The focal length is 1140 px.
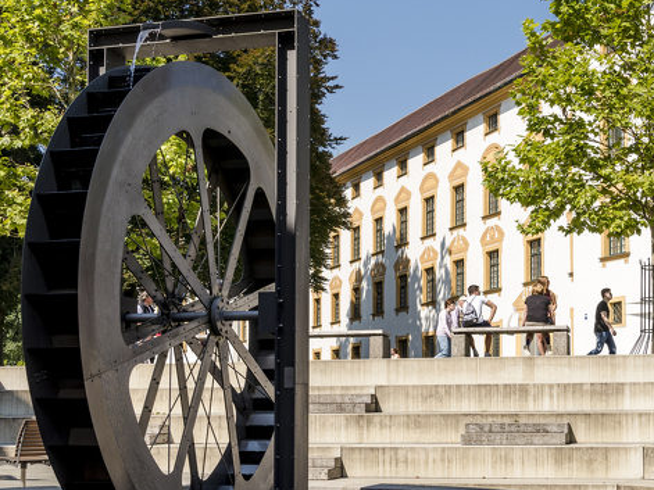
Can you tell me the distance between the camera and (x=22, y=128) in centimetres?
2328

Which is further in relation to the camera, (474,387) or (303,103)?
(474,387)

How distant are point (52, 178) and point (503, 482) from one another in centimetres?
848

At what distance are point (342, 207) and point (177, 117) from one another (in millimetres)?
25626

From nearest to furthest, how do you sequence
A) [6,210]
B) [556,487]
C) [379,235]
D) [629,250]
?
[556,487] → [6,210] → [629,250] → [379,235]

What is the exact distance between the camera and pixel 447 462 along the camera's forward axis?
15550 mm

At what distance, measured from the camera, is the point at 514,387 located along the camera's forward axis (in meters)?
17.6

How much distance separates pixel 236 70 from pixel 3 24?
22.3 feet

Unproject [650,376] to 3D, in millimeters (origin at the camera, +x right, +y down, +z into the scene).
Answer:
(5217, 2131, 18138)

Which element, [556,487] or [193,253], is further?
[556,487]

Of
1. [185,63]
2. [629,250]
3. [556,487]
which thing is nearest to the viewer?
[185,63]

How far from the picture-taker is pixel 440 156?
51.7 meters

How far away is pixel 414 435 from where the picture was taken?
1704cm

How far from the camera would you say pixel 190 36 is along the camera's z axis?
948 centimetres

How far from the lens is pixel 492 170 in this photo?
25128 millimetres

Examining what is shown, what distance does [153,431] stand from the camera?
20245 millimetres

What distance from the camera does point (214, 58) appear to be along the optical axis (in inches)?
1178

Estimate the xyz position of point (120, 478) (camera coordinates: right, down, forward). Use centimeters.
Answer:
(-141, 160, 799)

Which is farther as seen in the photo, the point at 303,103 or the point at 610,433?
the point at 610,433

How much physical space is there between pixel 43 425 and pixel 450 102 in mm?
48812

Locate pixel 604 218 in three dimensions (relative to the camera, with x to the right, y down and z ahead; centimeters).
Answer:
(579, -55, 2349)

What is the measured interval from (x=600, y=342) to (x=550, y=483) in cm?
1008

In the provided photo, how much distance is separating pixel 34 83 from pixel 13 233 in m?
3.23
